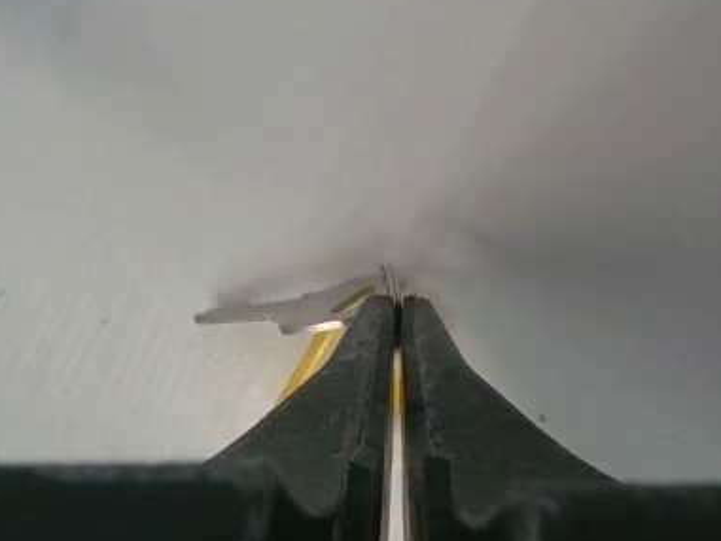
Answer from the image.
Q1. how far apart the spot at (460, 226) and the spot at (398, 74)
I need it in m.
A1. about 0.03 metres

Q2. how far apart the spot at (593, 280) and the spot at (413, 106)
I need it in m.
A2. about 0.05 metres

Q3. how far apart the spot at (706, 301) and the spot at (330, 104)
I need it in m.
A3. about 0.09 metres

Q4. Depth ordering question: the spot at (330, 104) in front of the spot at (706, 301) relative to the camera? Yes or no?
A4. no

